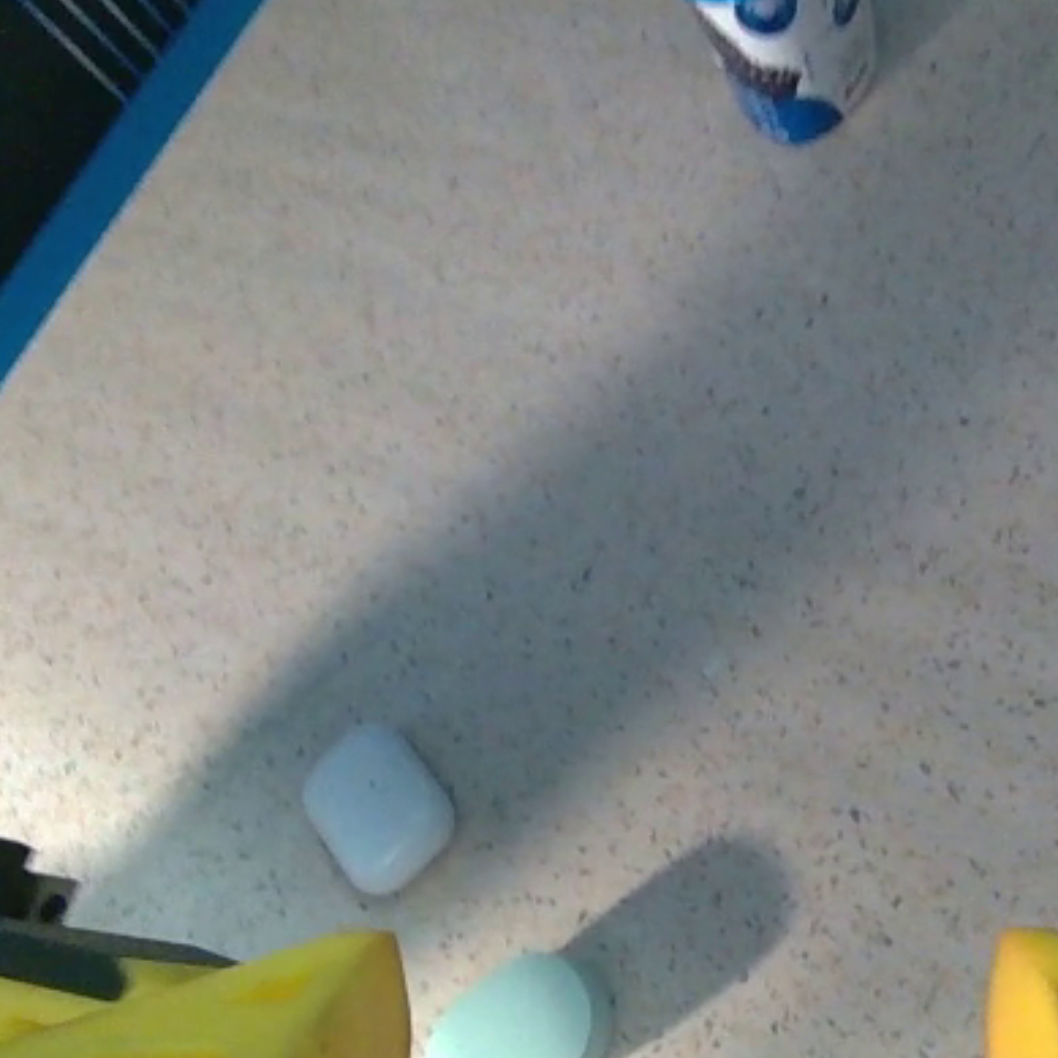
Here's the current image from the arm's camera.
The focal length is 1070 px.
Verify: width of the pale case @ (379, 803) > 1 in? Format: JSON

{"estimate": true}

Which object has the greater depth, the pale case @ (379, 803) or the mint case @ (507, 1037)? Format: JSON

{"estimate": "pale case"}

What distance separates the desk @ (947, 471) from the camera? Answer in inches. Format: JSON

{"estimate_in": 14.6}

